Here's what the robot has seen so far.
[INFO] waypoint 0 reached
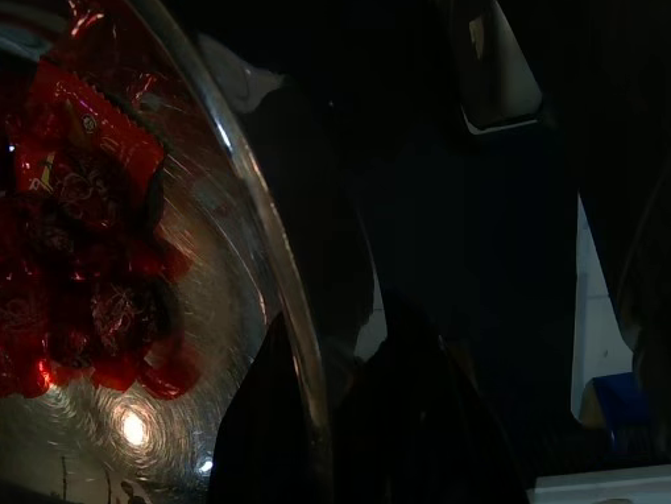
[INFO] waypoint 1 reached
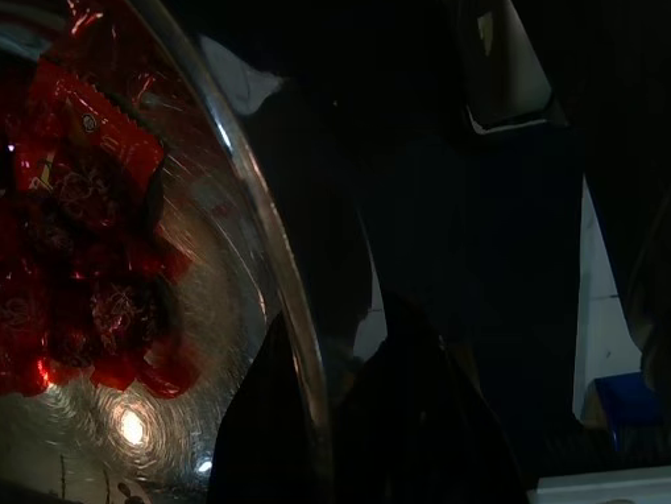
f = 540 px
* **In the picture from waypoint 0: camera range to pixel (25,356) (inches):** 6
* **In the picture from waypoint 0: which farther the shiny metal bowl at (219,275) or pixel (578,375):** pixel (578,375)
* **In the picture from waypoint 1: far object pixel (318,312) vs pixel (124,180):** pixel (124,180)
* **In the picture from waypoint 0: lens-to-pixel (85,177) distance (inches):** 5
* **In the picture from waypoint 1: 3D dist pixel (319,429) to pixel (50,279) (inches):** 4
